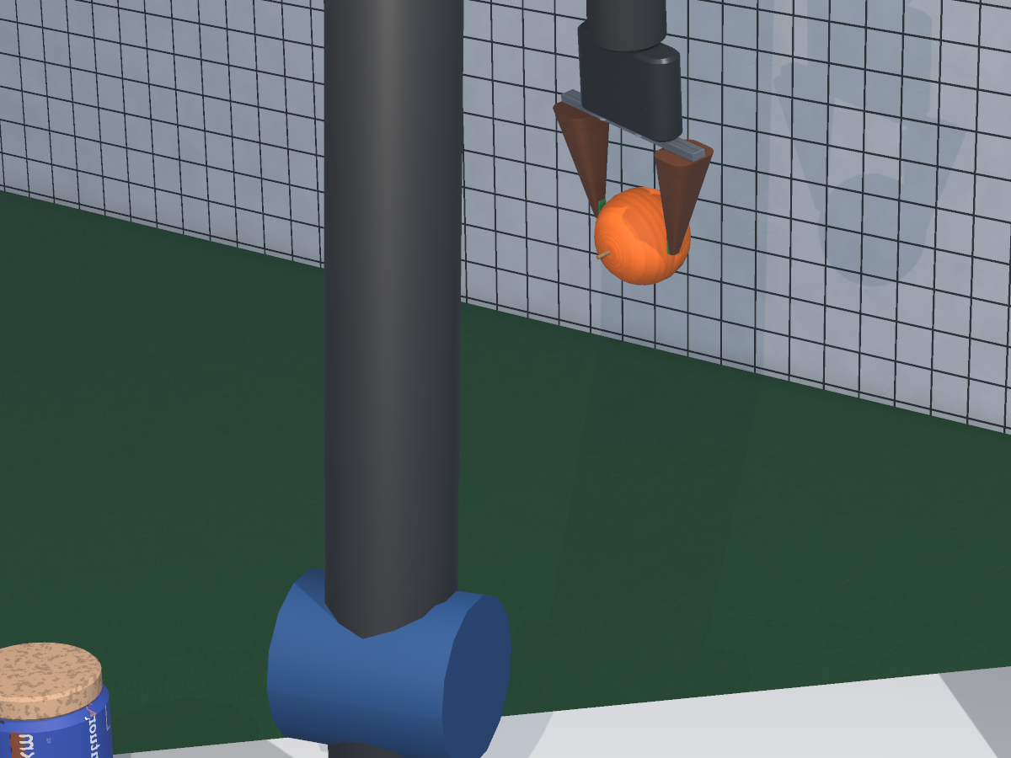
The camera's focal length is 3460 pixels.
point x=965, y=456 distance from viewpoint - 4.4 metres
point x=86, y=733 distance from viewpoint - 2.0 metres
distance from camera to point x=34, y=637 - 4.0 metres
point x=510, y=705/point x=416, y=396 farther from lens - Point x=510, y=705
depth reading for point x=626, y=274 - 2.3 metres
